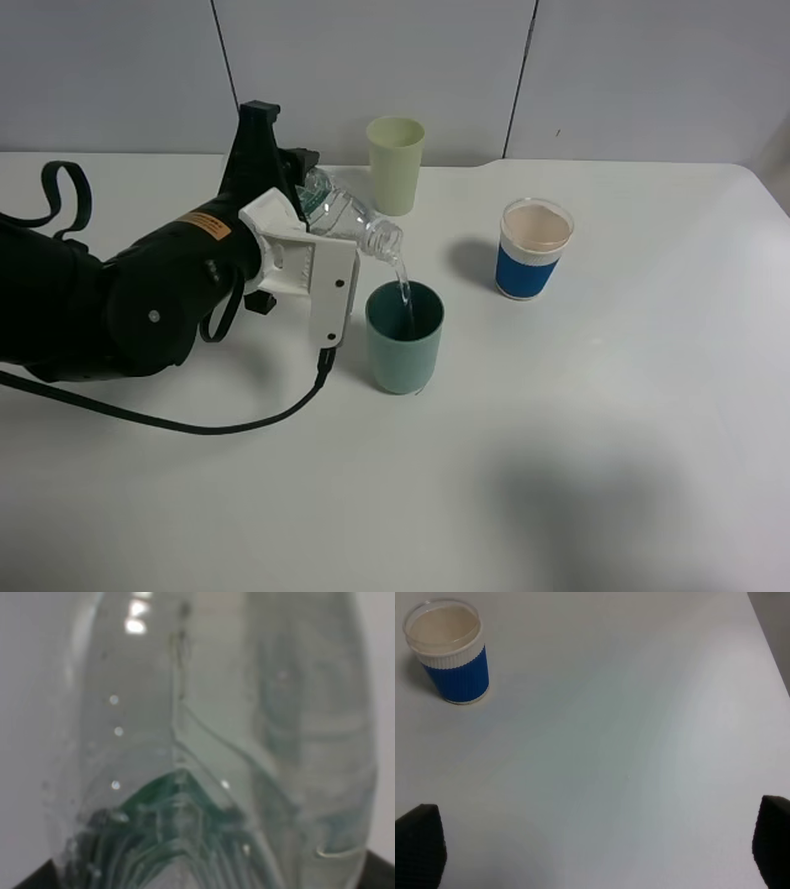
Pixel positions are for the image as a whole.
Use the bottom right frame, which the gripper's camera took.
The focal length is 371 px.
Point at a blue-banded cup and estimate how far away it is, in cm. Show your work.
Pixel: (451, 651)
Endpoints: (420, 662), (483, 639)
Apparent size = √((483 - 420)² + (662 - 639)²) = 67 px
True size ≈ 6.6 cm
Depth = focal length · true size / apparent size = 371 · 6.6 / 67 = 36.5 cm
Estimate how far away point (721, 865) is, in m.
0.336
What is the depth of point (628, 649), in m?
0.504
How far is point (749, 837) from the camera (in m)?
0.354
